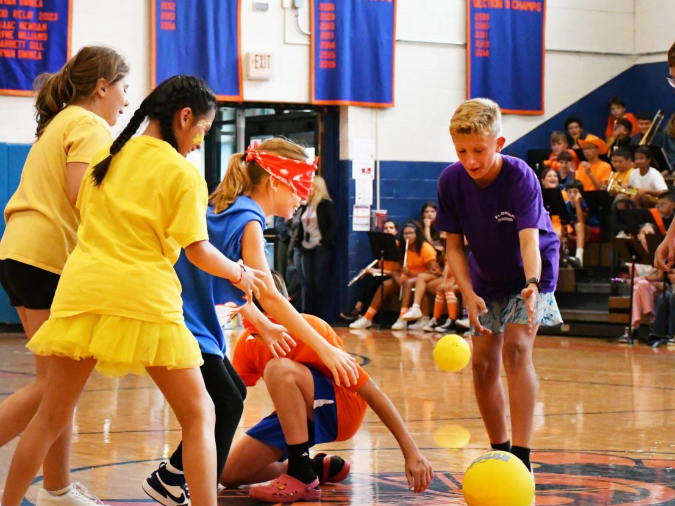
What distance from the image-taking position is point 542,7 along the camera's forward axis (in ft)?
50.2

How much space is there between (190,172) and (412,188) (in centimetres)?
1168

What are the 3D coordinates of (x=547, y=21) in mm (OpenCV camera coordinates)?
(2815, -3106, 15399)

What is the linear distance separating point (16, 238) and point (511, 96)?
12.2 metres

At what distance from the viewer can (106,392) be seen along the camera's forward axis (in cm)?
707

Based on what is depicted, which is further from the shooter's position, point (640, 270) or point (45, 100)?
point (640, 270)

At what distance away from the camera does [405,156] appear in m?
14.7

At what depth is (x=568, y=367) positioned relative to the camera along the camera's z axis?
29.4ft

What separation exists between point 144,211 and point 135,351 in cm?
38

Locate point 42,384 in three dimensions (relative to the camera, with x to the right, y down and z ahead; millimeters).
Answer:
(-890, 397, 3436)

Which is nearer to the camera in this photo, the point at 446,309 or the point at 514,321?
the point at 514,321

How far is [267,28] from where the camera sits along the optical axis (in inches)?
551

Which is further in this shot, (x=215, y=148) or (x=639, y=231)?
(x=215, y=148)

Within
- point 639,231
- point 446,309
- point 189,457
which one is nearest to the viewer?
point 189,457

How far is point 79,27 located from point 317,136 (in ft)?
10.8

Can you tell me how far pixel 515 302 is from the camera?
4.32 m

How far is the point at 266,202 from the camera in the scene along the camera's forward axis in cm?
393

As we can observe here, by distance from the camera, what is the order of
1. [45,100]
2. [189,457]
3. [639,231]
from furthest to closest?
[639,231] → [45,100] → [189,457]

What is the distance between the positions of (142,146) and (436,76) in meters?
12.0

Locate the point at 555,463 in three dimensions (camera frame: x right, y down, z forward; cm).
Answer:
(88, 85, 463)

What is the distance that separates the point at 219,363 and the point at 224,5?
34.8 feet

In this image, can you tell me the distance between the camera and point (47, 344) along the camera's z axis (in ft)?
10.0

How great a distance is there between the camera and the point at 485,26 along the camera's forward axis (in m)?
15.0
